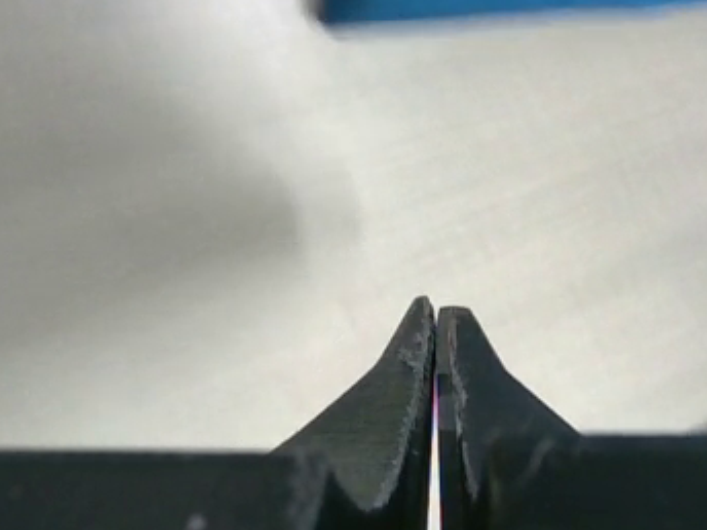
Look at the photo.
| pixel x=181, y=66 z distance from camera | 5.6 inches |
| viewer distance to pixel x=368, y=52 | 6.2 inches |
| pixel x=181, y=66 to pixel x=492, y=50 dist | 2.7 inches |
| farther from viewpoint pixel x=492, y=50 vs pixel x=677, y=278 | pixel x=677, y=278 |
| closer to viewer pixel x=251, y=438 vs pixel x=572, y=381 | pixel x=251, y=438 |
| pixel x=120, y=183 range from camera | 5.7 inches |
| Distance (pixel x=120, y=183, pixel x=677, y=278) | 6.9 inches |
